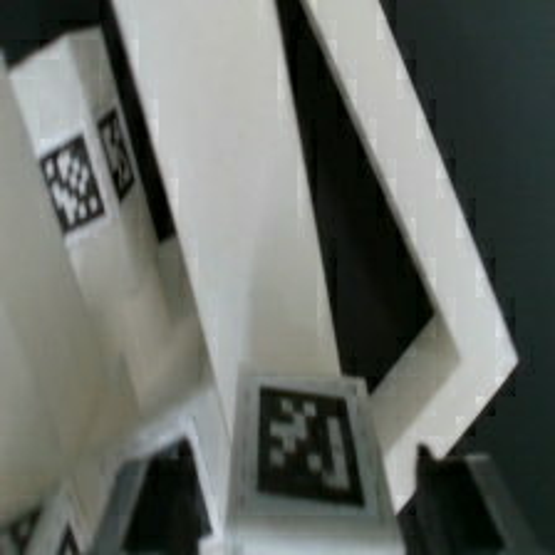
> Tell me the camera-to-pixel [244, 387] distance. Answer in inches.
3.5
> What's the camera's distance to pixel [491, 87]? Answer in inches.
7.4
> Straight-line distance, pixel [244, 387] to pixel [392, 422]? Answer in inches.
5.0
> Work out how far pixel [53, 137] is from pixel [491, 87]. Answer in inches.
7.6
